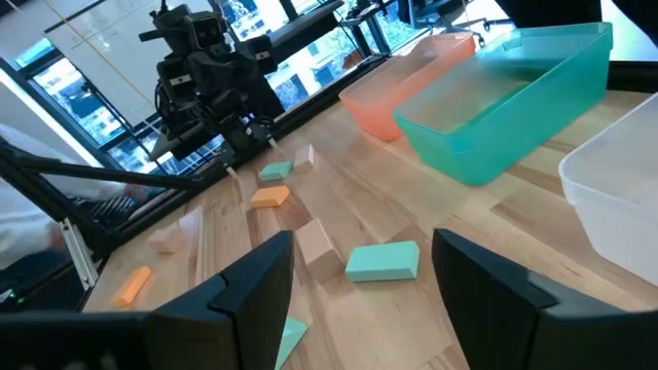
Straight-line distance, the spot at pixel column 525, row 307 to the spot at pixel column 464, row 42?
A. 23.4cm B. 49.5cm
B. 49.5cm
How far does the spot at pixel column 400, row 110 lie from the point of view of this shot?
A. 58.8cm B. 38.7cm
B. 38.7cm
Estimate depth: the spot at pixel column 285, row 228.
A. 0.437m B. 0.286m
A. 0.437m
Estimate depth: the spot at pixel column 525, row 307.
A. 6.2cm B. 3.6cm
A. 6.2cm
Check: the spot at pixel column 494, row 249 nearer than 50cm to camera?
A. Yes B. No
A. Yes
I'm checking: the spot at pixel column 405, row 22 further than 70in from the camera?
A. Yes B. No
A. Yes
